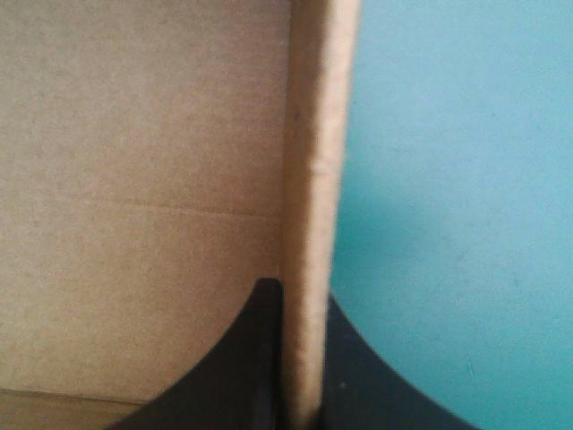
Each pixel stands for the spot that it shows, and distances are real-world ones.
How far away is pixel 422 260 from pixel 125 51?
0.428ft

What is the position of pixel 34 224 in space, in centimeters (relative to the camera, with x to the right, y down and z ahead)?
(-9.5, 1.1, 16.9)

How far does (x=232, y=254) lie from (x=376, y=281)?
56 mm

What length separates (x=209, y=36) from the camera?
0.512 ft

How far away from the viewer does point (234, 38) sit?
0.16 meters

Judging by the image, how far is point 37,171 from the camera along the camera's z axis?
6.51 inches

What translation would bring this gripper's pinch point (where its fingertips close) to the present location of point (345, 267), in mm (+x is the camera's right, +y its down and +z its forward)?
(21, -5, 43)

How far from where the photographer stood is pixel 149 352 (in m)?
0.18

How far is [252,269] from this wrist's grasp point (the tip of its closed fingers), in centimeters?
5.2

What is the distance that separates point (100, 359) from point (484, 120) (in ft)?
0.57

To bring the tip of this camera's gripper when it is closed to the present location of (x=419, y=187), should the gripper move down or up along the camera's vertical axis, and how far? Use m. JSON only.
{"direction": "up", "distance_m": 0.034}

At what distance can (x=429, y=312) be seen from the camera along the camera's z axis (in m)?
0.17

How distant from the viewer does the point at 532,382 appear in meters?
0.17

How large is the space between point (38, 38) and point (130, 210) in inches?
2.65

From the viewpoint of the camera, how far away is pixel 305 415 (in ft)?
0.26

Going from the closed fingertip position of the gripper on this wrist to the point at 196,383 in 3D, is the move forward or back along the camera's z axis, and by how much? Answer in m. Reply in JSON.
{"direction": "back", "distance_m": 0.051}

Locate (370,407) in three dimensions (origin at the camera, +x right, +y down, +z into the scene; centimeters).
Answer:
(1.2, 3.1, 6.5)

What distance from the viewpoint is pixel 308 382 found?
7.8 centimetres

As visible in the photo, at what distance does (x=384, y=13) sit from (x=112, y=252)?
0.432ft

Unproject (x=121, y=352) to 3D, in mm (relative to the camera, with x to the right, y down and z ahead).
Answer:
(-66, 64, 179)

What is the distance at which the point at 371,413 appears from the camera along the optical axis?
63mm

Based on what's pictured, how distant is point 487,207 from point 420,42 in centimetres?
6.2
